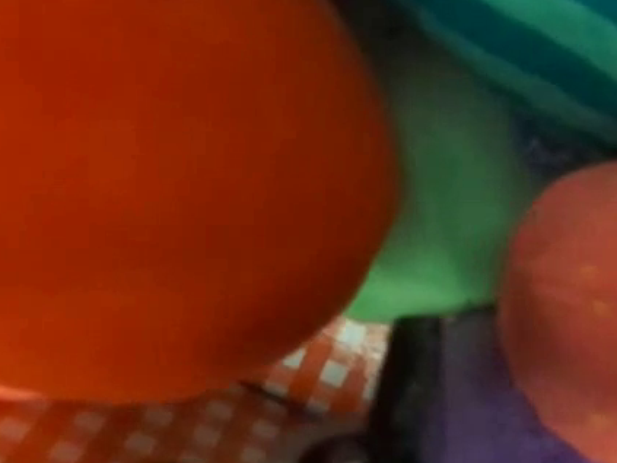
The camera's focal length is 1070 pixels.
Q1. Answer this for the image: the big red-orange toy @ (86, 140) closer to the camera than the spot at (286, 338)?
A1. yes

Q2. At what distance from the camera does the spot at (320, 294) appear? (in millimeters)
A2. 148 mm

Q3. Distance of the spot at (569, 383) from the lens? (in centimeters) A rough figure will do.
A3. 14 cm

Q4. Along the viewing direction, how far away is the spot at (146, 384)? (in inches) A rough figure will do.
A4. 6 in

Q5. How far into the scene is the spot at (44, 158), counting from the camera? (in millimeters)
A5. 124 mm

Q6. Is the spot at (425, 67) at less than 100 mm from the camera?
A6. no

